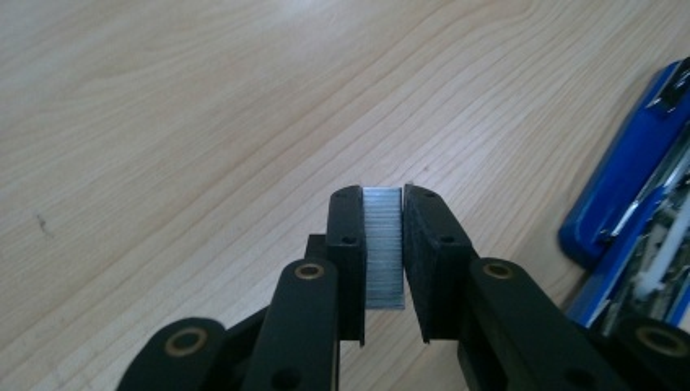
### Is pixel [34, 349] more distant from the camera than 60 mm?
[a] No
[b] Yes
b

### the camera and pixel [319, 113] less than 280 mm apart?
[a] Yes
[b] No
a

### Which one is less deep in the scene, pixel [334, 18] or pixel [127, 250]?
[a] pixel [127, 250]
[b] pixel [334, 18]
a

### Is the distance from the camera to pixel [467, 336] greater than the distance to pixel [342, 87]?
[a] Yes
[b] No
b

### Measure the straight-line distance from pixel [334, 18] to pixel [34, 349].
[a] 381 mm
[b] 225 mm
b

### What's the distance from my viewpoint to pixel [513, 206]?
[a] 99 mm
[b] 168 mm
b

